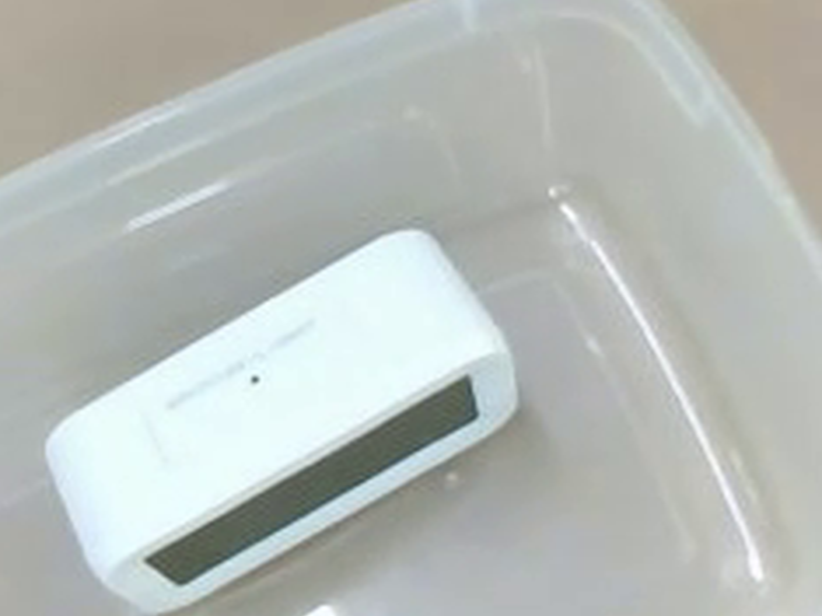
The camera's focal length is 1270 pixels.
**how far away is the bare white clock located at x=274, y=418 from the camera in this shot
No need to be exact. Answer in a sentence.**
Relative to the camera, the bare white clock located at x=274, y=418 sits at a depth of 35 centimetres.

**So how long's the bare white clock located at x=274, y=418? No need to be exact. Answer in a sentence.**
The longest side of the bare white clock located at x=274, y=418 is approximately 13 centimetres.

